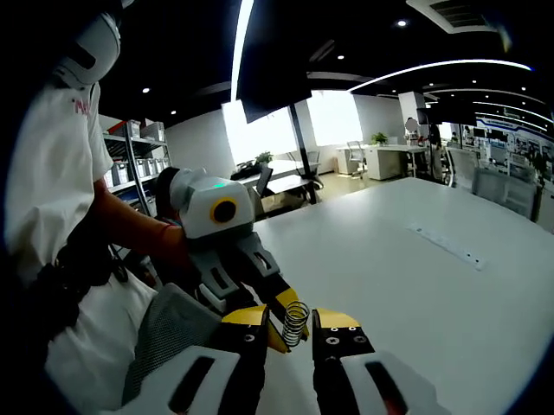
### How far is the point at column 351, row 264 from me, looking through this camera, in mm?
431 millimetres.

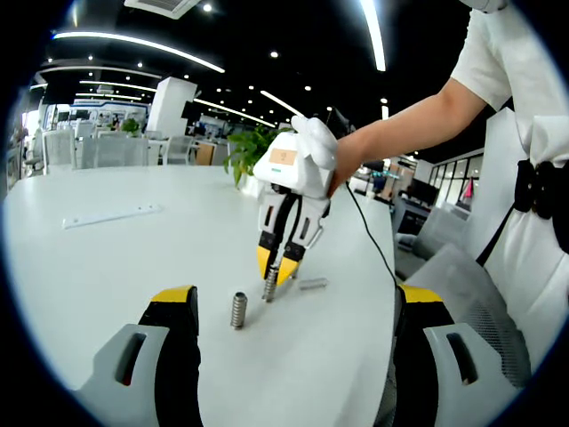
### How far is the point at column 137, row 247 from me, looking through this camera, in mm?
252 millimetres.

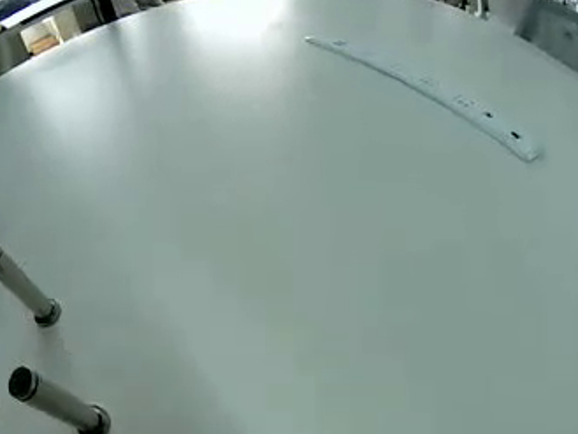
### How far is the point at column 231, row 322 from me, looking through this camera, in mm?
169 millimetres.

